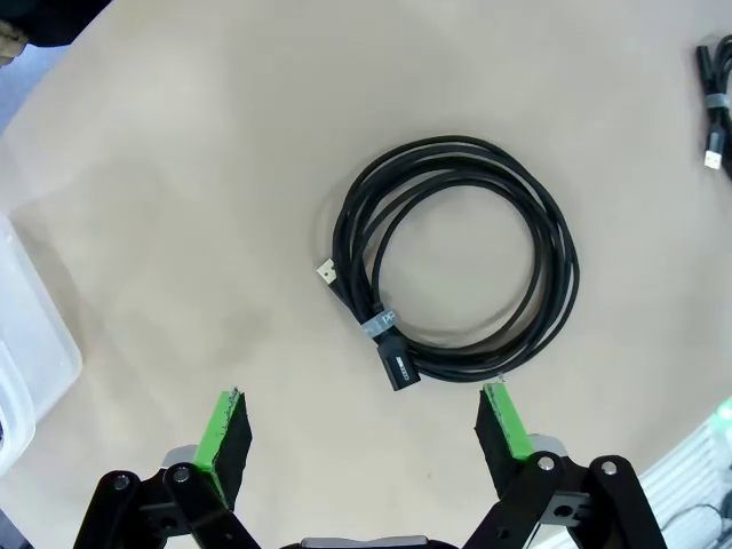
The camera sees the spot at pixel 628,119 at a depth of 23.7cm.
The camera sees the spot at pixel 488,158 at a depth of 24.3cm.
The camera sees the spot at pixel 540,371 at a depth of 27.6cm.
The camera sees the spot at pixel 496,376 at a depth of 27.7cm.
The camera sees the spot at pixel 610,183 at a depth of 24.8cm.
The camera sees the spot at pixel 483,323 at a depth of 27.0cm.
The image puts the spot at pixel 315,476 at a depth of 30.0cm.
